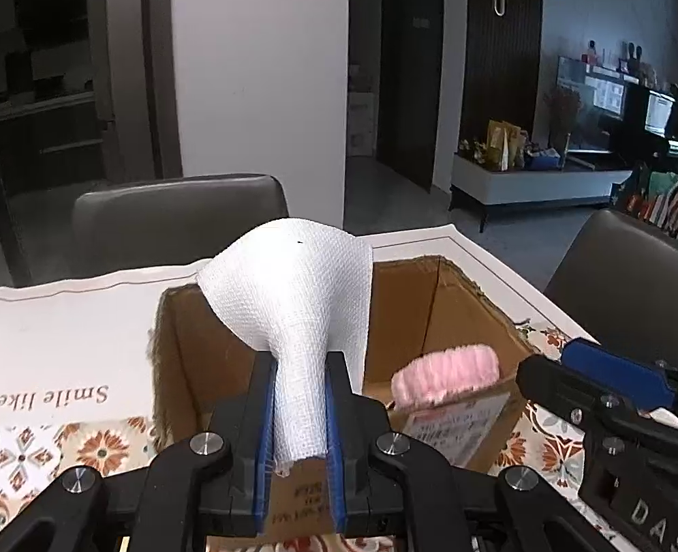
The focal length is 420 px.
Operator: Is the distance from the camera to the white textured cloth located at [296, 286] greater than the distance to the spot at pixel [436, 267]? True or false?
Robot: false
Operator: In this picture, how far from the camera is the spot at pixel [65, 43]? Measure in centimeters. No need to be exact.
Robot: It's roughly 243 centimeters from the lens.
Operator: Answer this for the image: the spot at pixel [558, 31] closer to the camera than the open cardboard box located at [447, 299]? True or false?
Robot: false
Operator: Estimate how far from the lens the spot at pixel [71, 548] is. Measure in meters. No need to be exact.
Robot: It's about 0.05 meters away.
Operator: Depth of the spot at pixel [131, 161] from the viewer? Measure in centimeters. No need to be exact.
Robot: Looks like 137 centimeters.
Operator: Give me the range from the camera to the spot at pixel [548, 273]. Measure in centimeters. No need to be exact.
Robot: Roughly 207 centimeters.
